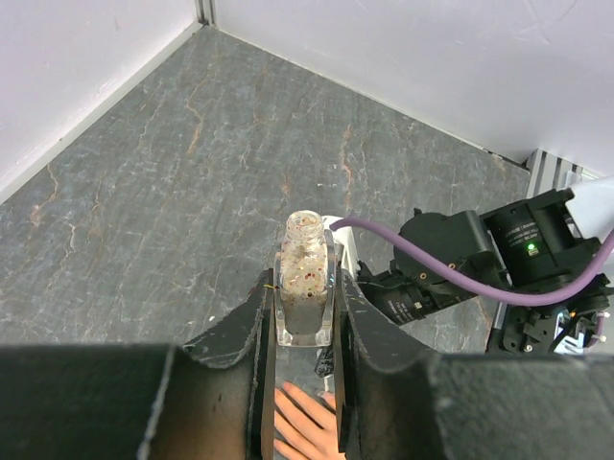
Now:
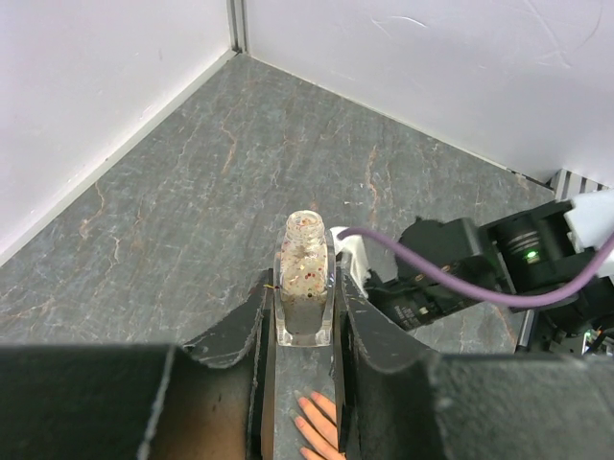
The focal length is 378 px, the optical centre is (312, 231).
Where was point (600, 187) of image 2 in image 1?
[574, 167]
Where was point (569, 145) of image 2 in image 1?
[545, 124]
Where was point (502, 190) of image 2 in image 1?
[478, 171]
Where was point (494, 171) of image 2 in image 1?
[471, 151]
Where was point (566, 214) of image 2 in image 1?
moved
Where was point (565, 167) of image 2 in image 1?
[541, 147]
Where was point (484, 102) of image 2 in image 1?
[461, 79]
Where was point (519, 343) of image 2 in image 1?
[494, 326]
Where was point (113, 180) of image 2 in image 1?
[68, 162]
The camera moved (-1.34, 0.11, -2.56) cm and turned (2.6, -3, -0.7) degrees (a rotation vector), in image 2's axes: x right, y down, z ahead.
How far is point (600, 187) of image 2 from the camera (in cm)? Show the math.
Match in image 1: (574, 167)
Lens distortion: small
Corrected for the turn = (574, 167) rotated by (-2.6, 3, 0.7) degrees = (603, 186)
Disparity in x = 603 − 600 = 3 px, too small to triangulate
Depth ≈ 70.7 cm
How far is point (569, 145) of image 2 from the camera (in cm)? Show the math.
Match in image 1: (545, 124)
Lens distortion: small
Corrected for the turn = (545, 124) rotated by (-2.6, 3, 0.7) degrees = (571, 142)
Disparity in y = 142 − 145 = -3 px, too small to triangulate
Depth ≈ 67.9 cm
